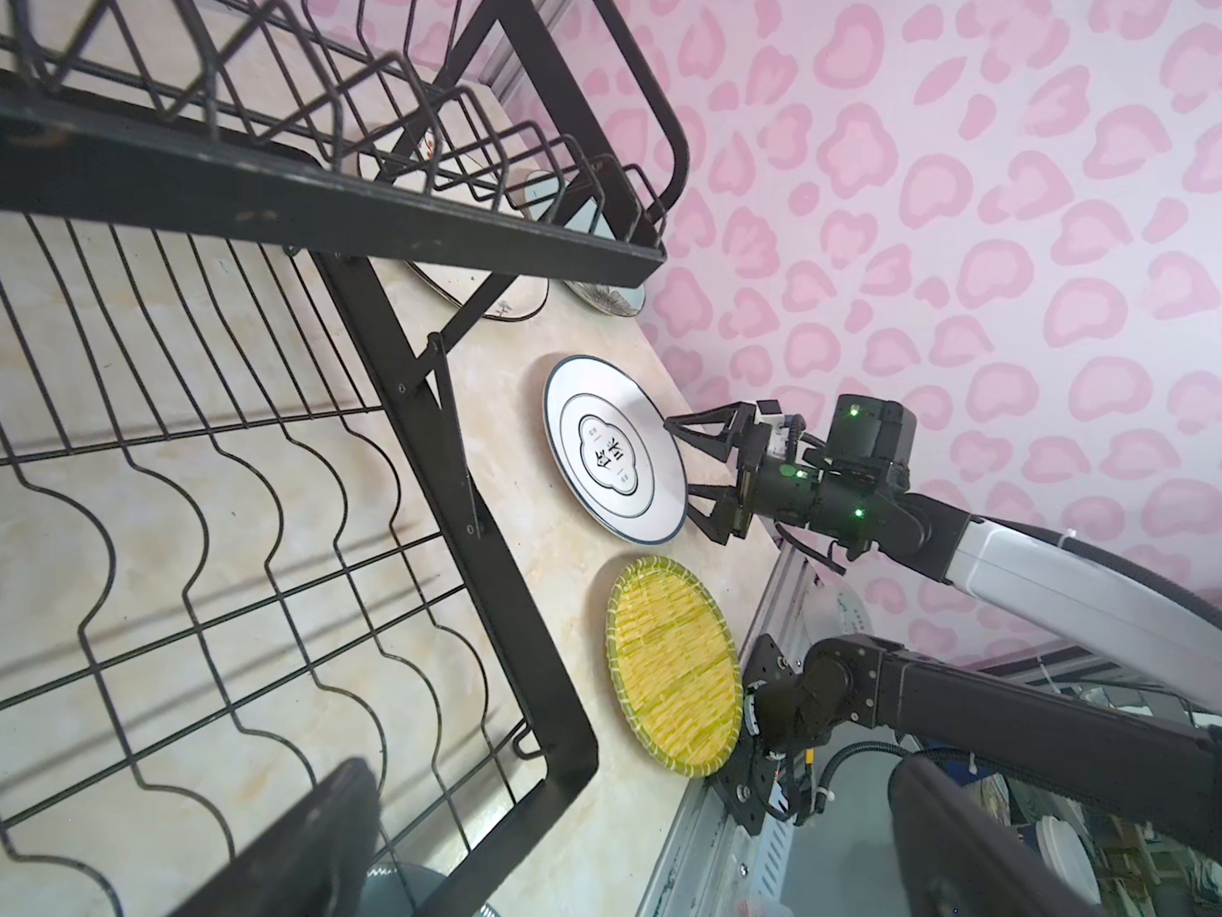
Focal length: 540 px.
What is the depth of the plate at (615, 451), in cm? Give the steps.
Physical span ≈ 20.9 cm
Opposite edges: (565, 359), (664, 541)
Apparent span = √((664 - 565)² + (541 - 359)²) = 207 px
Depth = focal length · physical span / apparent span = 540 · 20.9 / 207 = 54.5 cm
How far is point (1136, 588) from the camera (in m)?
0.345
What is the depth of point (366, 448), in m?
0.366
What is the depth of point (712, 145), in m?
0.681
